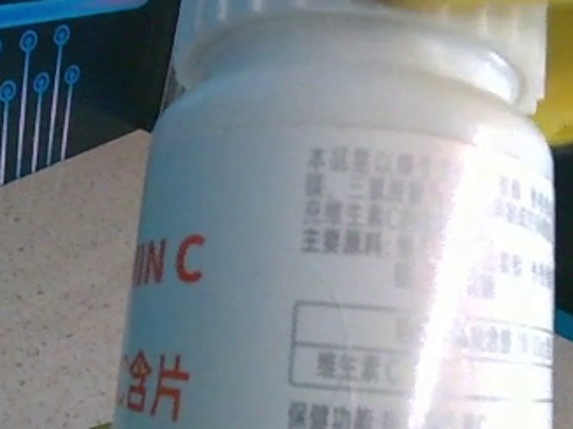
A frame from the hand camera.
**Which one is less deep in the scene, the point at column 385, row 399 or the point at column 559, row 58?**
the point at column 385, row 399

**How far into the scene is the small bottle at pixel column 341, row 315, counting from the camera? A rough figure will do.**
5 cm

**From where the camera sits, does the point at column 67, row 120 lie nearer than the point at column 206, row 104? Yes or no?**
no

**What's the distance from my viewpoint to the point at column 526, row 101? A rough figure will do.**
7 cm

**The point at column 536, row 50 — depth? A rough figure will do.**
7 cm

